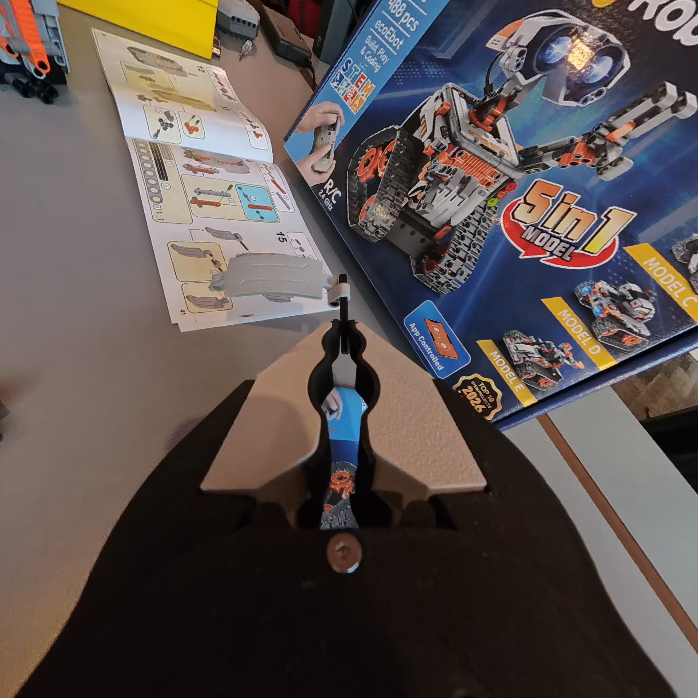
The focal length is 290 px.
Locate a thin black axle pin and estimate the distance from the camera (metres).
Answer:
(343, 308), 0.154 metres

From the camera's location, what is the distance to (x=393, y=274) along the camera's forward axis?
224 mm

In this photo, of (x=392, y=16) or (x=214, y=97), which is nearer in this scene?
(x=392, y=16)

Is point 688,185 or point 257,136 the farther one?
point 257,136

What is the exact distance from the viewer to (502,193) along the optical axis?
181 millimetres

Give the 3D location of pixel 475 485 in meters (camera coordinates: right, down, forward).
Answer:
(0.028, 0.030, 0.065)

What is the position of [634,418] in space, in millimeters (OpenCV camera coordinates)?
(340, 82, 349)

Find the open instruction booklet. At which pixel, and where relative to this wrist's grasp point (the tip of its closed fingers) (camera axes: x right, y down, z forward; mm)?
(204,181), offset (-116, -123, 85)

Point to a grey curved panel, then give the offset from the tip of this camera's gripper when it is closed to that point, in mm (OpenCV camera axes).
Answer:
(272, 279), offset (-39, -23, 1)

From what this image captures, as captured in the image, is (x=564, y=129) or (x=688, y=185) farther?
(x=564, y=129)

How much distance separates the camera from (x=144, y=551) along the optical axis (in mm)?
54

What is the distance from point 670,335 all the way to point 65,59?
43.4 cm

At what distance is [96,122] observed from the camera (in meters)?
0.23

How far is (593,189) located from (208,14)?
44.1cm

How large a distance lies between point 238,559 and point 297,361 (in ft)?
0.21

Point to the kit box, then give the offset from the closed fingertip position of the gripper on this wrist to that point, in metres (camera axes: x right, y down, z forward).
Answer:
[491, 189], offset (0.091, -0.088, 0.032)

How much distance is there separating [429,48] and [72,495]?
332mm

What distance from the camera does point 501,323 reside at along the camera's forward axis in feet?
0.60

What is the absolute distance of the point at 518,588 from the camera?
46 mm

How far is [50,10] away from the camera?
0.20 meters

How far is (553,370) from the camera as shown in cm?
16.9
